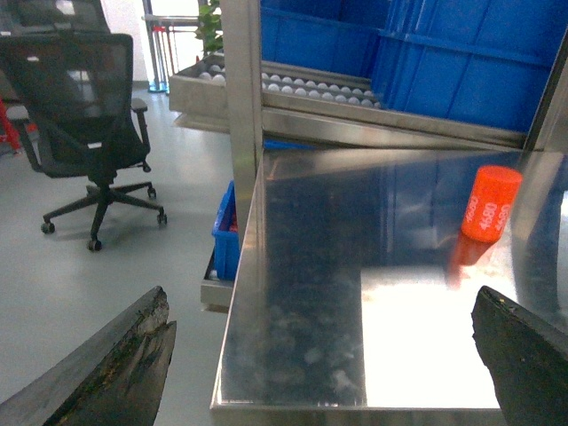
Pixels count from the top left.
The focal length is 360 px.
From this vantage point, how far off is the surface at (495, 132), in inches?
Approximately 30.2 in.
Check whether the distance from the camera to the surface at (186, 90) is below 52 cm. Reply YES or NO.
NO.
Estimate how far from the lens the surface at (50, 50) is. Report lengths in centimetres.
Roughly 139.0 cm from the viewpoint.
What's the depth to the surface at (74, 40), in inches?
That's 54.7 in.
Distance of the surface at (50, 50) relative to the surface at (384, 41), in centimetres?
Somewhere around 128.4 cm.
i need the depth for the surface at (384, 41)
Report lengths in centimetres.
About 93.9 cm.
